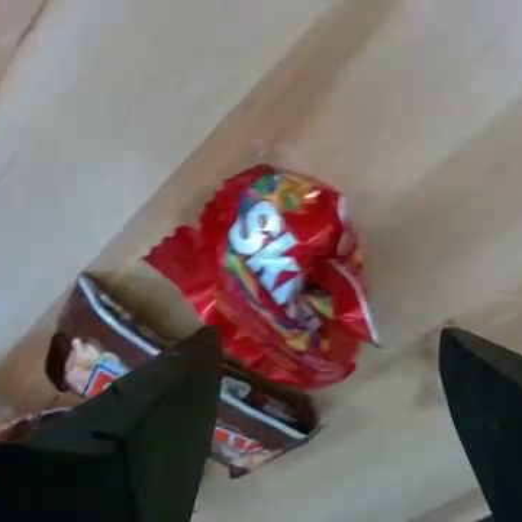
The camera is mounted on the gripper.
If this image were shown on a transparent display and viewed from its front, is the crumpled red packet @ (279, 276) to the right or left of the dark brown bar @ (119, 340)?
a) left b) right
b
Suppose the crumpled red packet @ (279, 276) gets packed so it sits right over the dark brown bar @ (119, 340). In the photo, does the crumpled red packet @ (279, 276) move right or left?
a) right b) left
b
